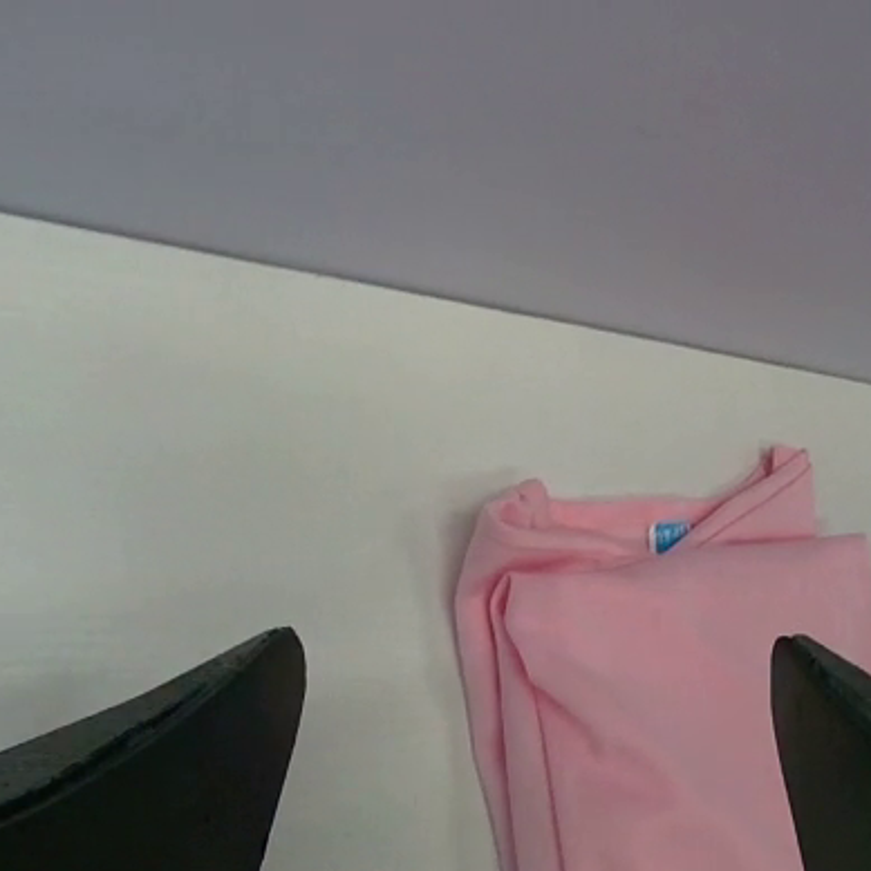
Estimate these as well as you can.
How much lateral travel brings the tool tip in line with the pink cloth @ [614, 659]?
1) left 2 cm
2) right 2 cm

2

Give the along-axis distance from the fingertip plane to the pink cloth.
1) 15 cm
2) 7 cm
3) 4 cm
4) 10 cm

4

